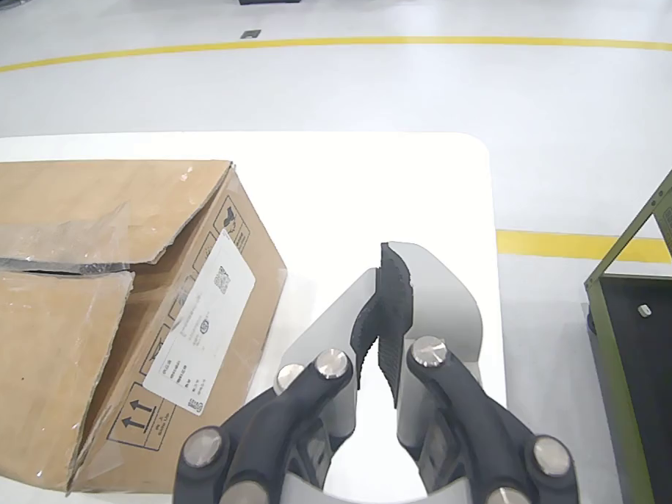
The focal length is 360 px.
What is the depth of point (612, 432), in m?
0.85
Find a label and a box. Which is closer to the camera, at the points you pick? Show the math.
Label: at (187, 364), depth ≈ 25.9 cm
Box: at (63, 272), depth ≈ 23.2 cm
Compare the depths: 23.2 < 25.9
Closer: box
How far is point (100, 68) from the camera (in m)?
2.05
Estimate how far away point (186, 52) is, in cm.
206.2
